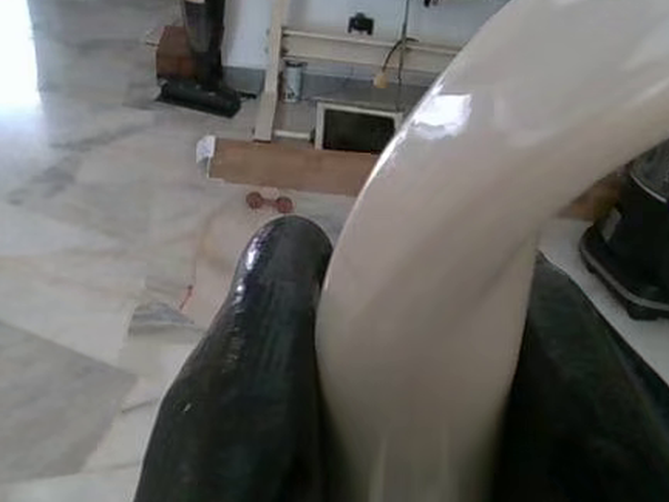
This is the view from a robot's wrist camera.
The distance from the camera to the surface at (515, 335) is 0.063m.
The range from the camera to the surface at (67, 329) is 1.041m.
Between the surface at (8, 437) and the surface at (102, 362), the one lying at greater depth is the surface at (102, 362).
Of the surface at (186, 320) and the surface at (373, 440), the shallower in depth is the surface at (373, 440).
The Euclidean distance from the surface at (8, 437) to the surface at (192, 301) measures 0.384m.
